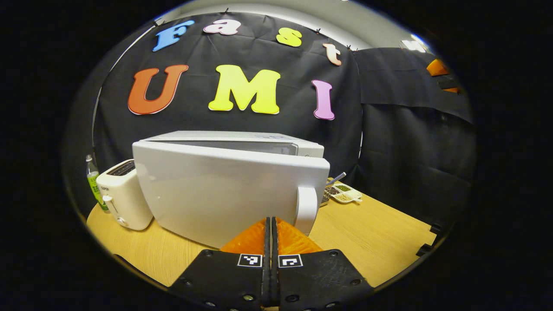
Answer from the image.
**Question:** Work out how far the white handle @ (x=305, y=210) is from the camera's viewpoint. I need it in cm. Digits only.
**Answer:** 13.2

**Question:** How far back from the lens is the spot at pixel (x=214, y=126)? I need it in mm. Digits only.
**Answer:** 547

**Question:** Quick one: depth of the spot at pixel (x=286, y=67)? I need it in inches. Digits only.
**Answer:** 25.3

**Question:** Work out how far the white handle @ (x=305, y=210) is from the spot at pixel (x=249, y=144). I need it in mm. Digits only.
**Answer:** 170

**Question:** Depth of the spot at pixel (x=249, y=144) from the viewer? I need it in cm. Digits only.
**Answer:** 25.3

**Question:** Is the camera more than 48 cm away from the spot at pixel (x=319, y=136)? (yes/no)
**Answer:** Yes.

